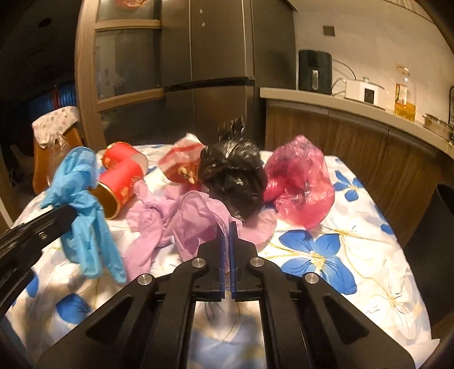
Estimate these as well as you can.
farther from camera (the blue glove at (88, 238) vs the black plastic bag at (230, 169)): The black plastic bag.
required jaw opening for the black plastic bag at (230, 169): 6 centimetres.
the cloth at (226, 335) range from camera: 9 centimetres.
